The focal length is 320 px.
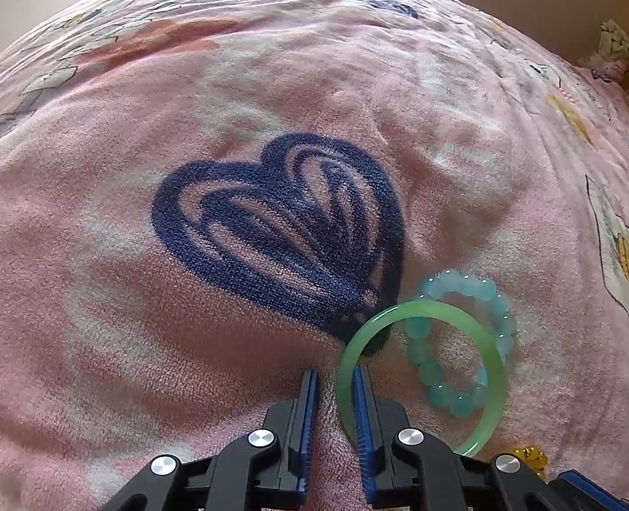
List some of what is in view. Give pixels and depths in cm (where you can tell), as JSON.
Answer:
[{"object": "bed", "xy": [76, 284], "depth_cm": 11.1}, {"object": "blue bead bracelet", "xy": [462, 304]}, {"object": "green bangle", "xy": [488, 355]}]

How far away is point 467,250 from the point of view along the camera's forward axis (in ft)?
0.52

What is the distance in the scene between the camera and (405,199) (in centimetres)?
16.4

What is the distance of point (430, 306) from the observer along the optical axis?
13.3 cm

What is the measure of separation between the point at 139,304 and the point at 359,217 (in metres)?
0.11

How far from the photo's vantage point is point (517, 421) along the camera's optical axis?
11.5cm

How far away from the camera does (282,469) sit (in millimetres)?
65

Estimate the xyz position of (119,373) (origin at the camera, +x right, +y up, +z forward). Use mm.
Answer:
(-76, -42, 98)

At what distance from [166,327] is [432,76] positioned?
0.31 m

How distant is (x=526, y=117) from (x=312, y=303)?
328 mm

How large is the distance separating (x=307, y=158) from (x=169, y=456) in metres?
0.15

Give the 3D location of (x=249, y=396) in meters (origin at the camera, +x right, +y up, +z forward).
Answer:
(-0.025, -0.051, 0.106)

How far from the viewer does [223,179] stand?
0.15 metres

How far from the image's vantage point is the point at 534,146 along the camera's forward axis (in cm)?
23.0

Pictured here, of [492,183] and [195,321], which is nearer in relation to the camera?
[195,321]

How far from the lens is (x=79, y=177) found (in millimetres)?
137

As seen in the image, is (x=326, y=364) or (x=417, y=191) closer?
(x=326, y=364)

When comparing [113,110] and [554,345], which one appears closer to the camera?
[554,345]
